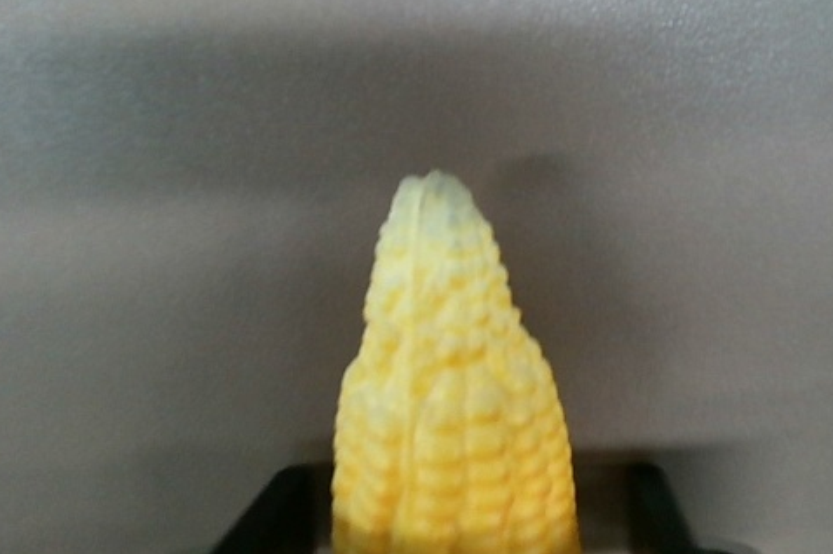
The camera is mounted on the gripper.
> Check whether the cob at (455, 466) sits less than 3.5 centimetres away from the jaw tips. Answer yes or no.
No
